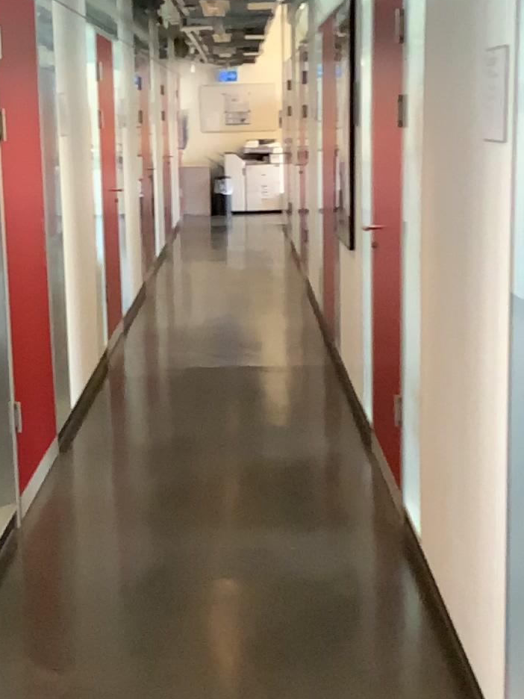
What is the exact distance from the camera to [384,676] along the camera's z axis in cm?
336

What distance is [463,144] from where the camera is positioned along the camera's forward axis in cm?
329

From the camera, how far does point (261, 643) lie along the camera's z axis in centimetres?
356

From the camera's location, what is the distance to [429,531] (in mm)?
3843

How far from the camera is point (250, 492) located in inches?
193

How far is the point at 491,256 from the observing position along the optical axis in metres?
3.06

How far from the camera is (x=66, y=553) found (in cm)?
428
